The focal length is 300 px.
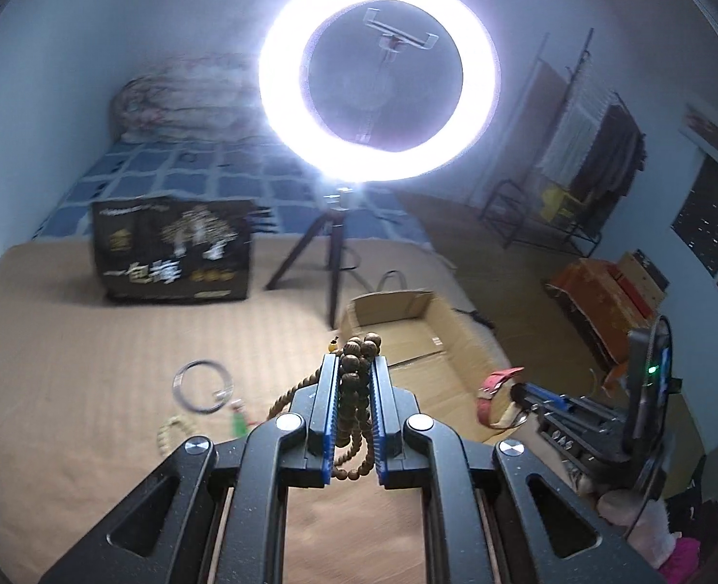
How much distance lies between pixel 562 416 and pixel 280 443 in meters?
0.216

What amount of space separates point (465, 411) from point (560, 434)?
0.793 ft

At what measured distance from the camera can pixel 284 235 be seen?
58.3 cm

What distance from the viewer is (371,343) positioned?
0.405ft

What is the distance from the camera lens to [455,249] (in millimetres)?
1500

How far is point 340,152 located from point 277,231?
0.320 m

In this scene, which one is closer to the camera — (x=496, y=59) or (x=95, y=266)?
(x=496, y=59)

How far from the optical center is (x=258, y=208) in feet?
2.091

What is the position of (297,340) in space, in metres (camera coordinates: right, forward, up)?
(-0.085, 0.408, -0.068)

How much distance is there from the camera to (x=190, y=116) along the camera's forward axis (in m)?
0.756

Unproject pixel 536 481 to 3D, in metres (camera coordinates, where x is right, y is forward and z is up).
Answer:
(0.045, 0.054, -0.047)

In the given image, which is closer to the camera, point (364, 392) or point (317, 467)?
point (317, 467)

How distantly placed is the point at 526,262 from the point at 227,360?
6.142 feet

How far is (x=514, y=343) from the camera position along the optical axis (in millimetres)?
1090

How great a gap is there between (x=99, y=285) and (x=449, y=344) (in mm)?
572

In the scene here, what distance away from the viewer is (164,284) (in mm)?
344

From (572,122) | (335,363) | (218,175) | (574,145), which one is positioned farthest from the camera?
(574,145)

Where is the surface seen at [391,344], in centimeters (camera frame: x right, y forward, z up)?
(5.0, 44.3, -7.8)

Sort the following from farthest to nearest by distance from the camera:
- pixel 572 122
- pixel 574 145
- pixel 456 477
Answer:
pixel 574 145, pixel 572 122, pixel 456 477

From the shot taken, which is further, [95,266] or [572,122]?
[572,122]

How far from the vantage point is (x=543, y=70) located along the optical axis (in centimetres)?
136.7

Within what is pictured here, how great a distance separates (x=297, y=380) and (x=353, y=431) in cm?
26.3

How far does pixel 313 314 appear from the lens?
45.2cm
